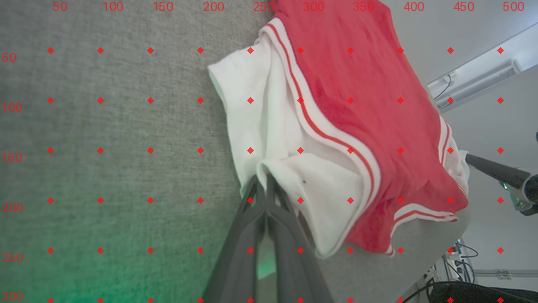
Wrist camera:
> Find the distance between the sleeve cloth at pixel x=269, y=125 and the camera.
approximately 101 millimetres
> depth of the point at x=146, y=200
approximately 74 millimetres
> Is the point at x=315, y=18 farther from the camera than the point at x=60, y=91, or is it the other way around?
the point at x=315, y=18
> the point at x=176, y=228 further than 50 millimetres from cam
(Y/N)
Y
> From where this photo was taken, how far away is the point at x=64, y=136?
approximately 64 millimetres
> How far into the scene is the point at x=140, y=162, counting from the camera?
approximately 75 millimetres
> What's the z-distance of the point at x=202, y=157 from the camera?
approximately 89 millimetres
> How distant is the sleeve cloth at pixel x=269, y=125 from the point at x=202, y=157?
approximately 34 millimetres
